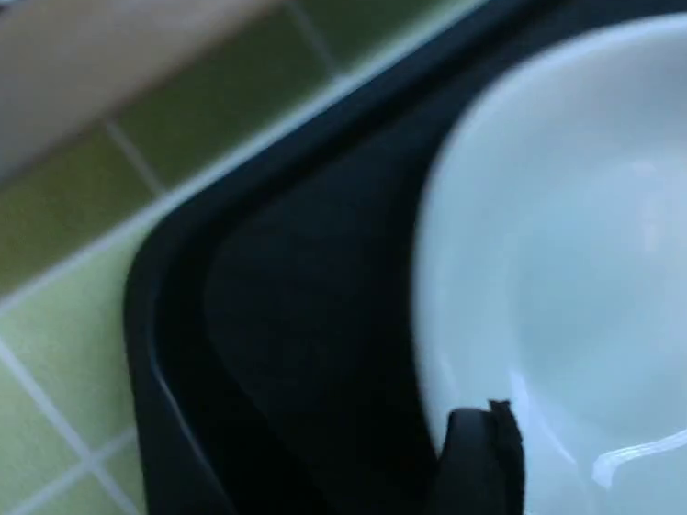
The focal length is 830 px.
| the bowl near (682, 250) distance from viewpoint | 18.2 cm |
| point (63, 193) to the bowl near (682, 250) dist | 13.3 cm |
| range to point (266, 428) | 18.2 cm |
| point (351, 83) z-depth | 17.3 cm |
| depth reading for point (412, 259) | 18.2 cm |
| point (547, 229) z distance from camera | 17.7 cm |
| camera range to point (302, 105) | 17.2 cm |
